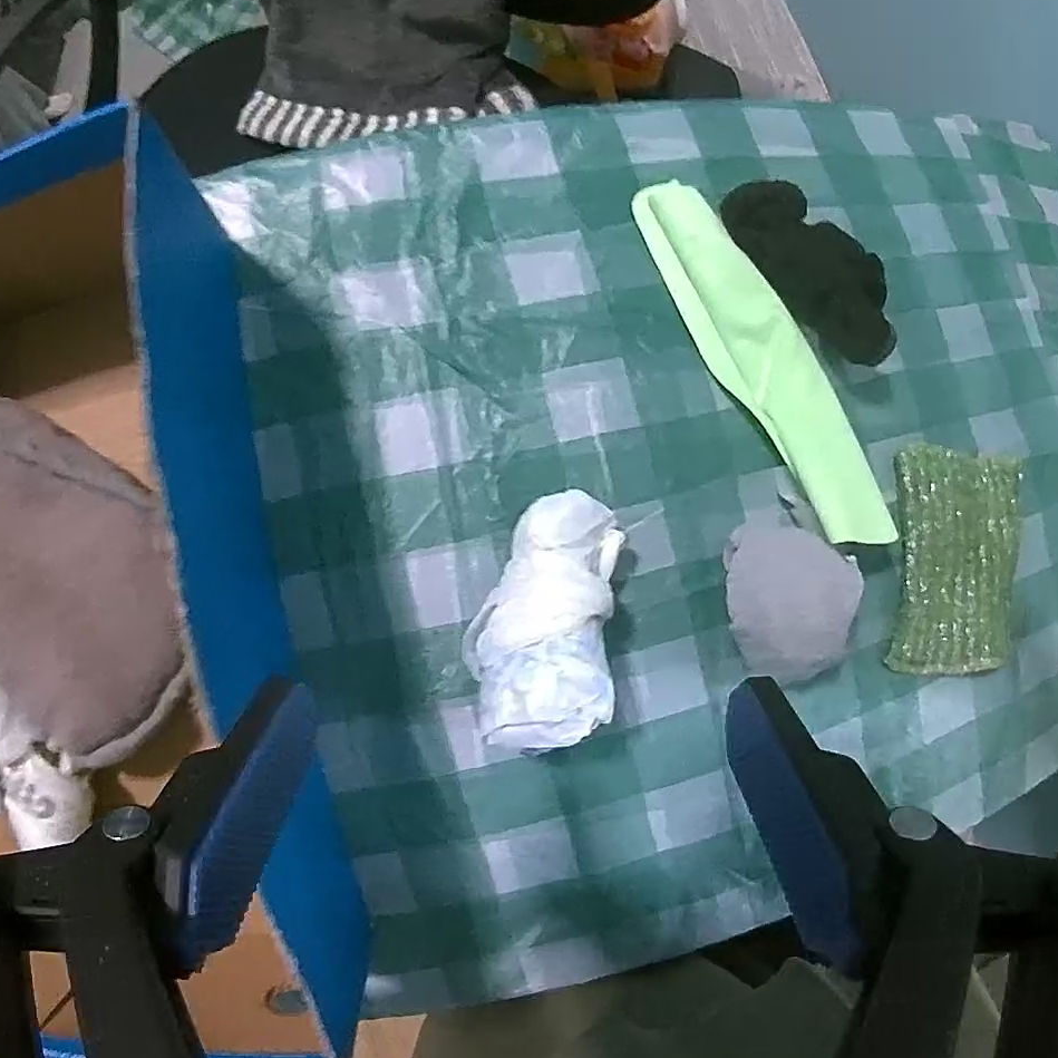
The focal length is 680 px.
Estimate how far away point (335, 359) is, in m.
0.27
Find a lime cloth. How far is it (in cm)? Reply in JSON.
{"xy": [756, 360], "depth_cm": 26.9}
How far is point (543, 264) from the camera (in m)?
0.28
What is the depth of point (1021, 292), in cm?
30.1
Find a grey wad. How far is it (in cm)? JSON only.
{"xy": [789, 605], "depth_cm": 23.4}
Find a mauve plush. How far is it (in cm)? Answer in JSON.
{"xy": [9, 533], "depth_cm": 21.0}
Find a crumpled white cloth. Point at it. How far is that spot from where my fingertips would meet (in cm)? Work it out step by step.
Where the fingertips would meet: pixel (516, 680), depth ≈ 13.1 cm
Crumpled white cloth: pixel (550, 628), depth ≈ 21.9 cm
Ahead = object depth − fingertip depth = 21.9 − 13.1 = 8.8 cm
Right of the fingertips ≈ 1.1 cm
Down from the fingertips ≈ 0.6 cm
Distance = √(ahead² + right² + down²) = √(8.8² + 1.1² + 0.6²) = 8.9 cm
